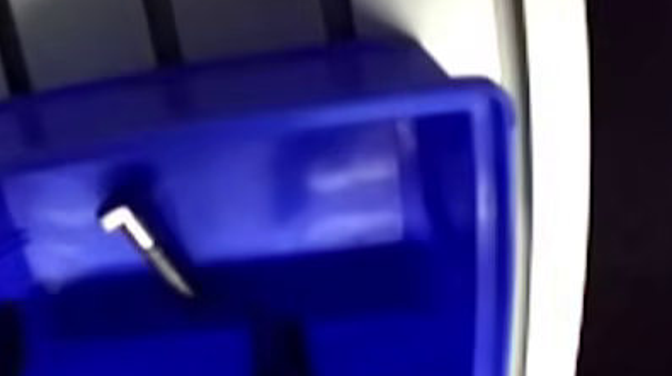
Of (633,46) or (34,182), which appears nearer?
(34,182)

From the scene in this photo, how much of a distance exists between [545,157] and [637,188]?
108.1 cm

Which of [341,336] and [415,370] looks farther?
[341,336]

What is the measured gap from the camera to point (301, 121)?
0.12 m

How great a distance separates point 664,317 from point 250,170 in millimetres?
1338

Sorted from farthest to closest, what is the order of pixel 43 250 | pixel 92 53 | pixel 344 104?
pixel 43 250
pixel 92 53
pixel 344 104

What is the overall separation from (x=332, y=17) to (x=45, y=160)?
0.10m

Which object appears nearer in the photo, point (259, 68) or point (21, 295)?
point (259, 68)

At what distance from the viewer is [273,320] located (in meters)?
0.15

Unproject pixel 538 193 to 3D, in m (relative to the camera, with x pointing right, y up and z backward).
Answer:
(0.066, -0.001, -0.204)

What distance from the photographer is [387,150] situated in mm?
195

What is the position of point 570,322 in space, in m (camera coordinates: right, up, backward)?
(0.087, -0.047, -0.224)

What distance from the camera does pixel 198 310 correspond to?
0.21m

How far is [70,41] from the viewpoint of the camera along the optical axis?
0.18m

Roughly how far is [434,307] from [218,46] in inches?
3.98

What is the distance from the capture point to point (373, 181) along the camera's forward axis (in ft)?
0.65

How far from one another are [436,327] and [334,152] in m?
0.06

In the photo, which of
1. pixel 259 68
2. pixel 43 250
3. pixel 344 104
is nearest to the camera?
pixel 344 104

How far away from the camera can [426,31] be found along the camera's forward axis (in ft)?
0.60

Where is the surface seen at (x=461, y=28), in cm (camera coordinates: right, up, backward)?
(3.7, 4.7, -18.4)

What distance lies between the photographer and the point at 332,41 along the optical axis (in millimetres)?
187

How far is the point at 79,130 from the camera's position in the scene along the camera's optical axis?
0.13m

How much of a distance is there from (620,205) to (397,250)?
1095mm
